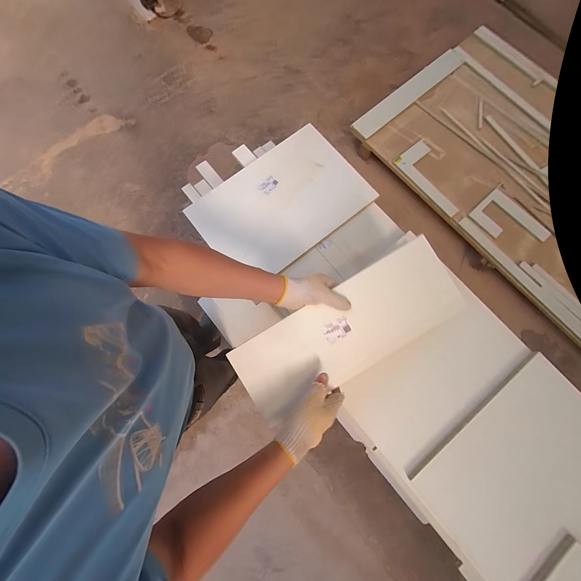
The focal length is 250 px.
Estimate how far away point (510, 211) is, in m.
1.389
